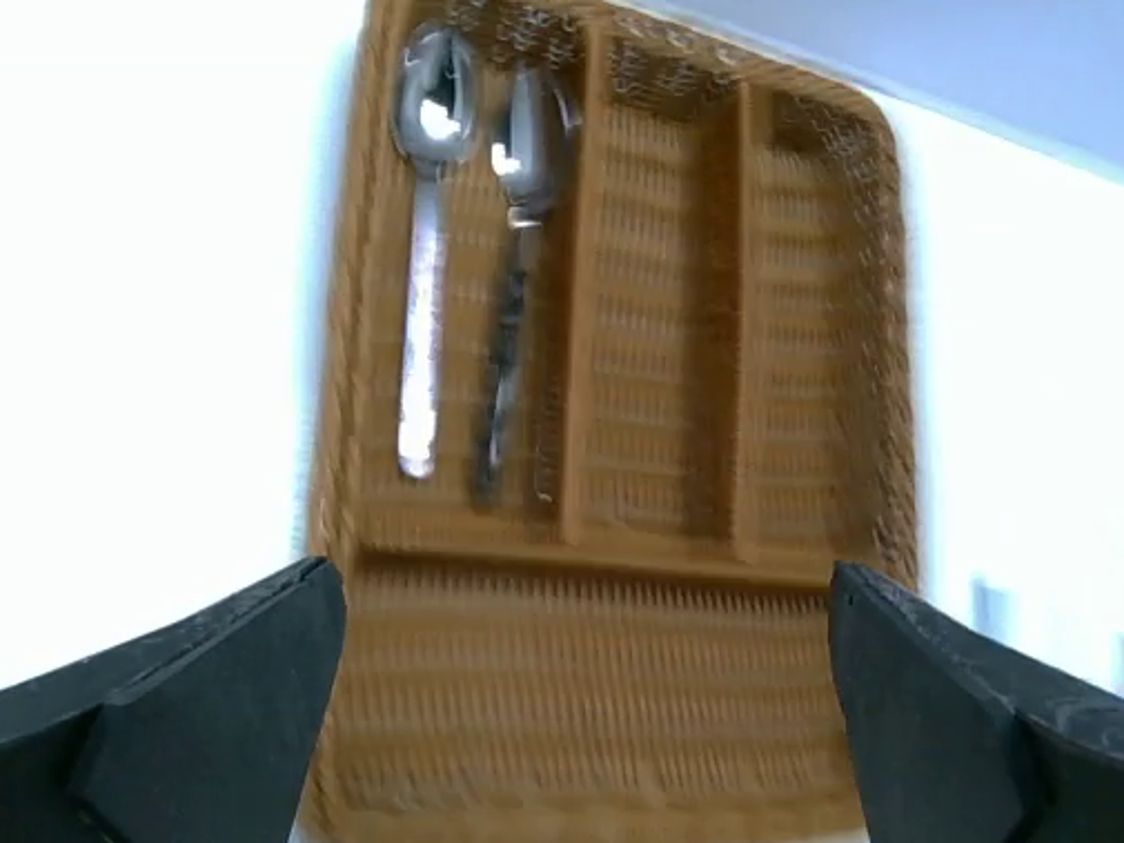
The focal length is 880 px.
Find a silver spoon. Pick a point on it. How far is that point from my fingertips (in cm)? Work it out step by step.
Where the fingertips would meet: at (581, 578), depth: about 14.9 cm
Silver spoon: at (435, 110), depth: about 40.2 cm
Ahead = object depth - fingertip depth = 40.2 - 14.9 = 25.3 cm
Right of the fingertips: about -7.7 cm
Down from the fingertips: about -18.8 cm
Straight-line distance = sqrt(ahead^2 + right^2 + down^2) = sqrt(25.3^2 + (-7.7)^2 + (-18.8)^2) = 32.4 cm
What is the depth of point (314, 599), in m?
0.136
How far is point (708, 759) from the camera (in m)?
0.424
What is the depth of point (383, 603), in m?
0.377
